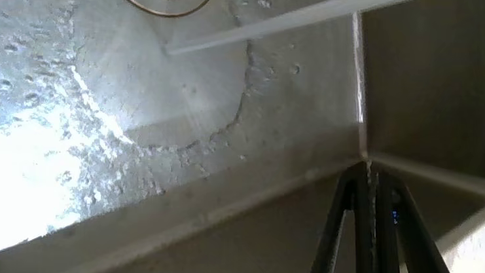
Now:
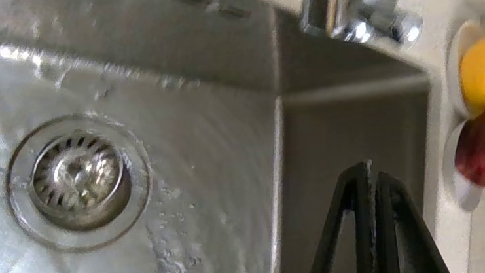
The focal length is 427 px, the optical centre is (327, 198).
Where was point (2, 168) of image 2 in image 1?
out of view
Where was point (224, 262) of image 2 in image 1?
[306, 37]
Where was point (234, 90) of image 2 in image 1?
out of view
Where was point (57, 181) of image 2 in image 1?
out of view
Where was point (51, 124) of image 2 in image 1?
out of view
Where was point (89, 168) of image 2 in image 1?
out of view
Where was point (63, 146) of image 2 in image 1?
out of view
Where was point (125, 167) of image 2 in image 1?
out of view
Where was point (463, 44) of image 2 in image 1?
out of view
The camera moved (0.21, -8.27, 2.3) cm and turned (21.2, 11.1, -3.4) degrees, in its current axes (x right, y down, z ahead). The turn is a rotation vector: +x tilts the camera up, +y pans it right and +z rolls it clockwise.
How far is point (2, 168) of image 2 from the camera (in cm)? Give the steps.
In image 1: out of view, so can't triangulate
Estimated depth ~ 34.2 cm
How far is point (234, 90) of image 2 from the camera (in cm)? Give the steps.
In image 1: out of view, so can't triangulate
Estimated depth ~ 51.4 cm
